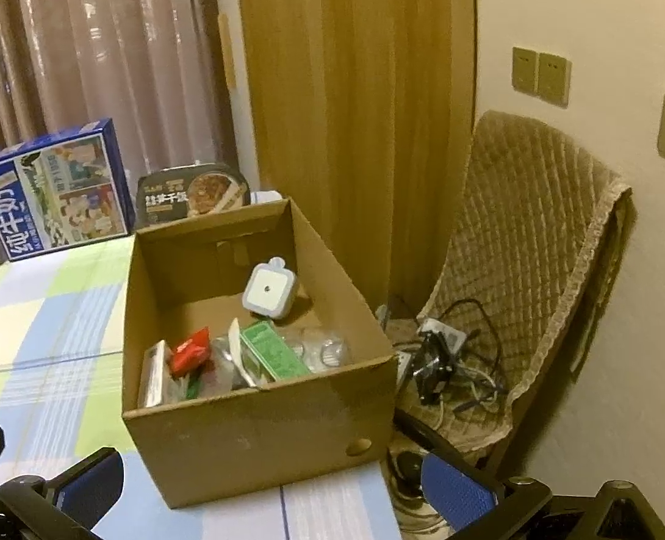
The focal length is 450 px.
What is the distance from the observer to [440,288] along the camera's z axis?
1.104 meters

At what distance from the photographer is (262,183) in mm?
966

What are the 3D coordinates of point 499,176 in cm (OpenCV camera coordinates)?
(33.0, -19.2, 85.0)

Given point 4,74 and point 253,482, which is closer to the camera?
point 253,482

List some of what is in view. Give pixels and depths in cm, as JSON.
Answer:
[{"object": "open cardboard box", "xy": [250, 440], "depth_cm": 33.5}, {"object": "red packet", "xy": [192, 348], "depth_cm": 40.8}, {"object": "green carton", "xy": [277, 351], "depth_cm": 40.2}, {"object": "quilted chair", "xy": [537, 263], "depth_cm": 75.1}]

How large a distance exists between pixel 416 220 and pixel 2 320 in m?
0.922

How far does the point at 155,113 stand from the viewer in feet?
5.127

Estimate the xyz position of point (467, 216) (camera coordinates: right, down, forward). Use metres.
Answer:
(0.297, -0.122, 0.975)

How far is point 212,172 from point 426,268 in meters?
0.642

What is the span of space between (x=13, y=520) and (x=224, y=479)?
0.322 m

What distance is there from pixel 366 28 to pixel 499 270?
549 mm

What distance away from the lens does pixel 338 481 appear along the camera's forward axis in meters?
0.384

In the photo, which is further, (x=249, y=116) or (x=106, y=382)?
(x=249, y=116)

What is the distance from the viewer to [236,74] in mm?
1079

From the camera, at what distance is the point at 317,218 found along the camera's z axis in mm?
1038

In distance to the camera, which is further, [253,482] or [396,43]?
[396,43]

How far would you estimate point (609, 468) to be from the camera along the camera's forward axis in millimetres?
666

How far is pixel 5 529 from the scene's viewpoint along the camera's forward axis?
0.195 ft
